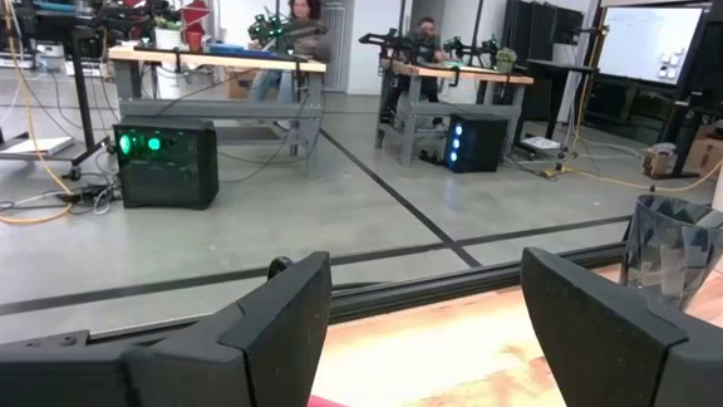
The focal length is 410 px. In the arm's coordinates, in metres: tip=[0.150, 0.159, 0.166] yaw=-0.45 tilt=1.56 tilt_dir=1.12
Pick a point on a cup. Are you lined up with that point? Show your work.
Cup: at (675, 249)
Going straight down, the gripper lands: below the picture
Error right in the picture ≈ 0.287 m
Error up in the picture ≈ 0.260 m
Picture right, in the arm's axes = (cos(yaw), sin(yaw)) = (cos(-0.45), sin(-0.45)) = (0.900, -0.435)
Picture up, in the arm's axes = (-sin(yaw), cos(yaw)) = (0.435, 0.900)
Move = error right × picture right + error up × picture up = 0.287 × (0.900, -0.435) + 0.260 × (0.435, 0.900) = (0.371, 0.109) m
Target = tip + move = (0.150, 0.159) + (0.371, 0.109) = (0.521, 0.268) m
Distance to move = √(0.371² + 0.109²) = 0.387 m
Lined up (within 0.02 m)? 0.387 ≥ 0.02, so no
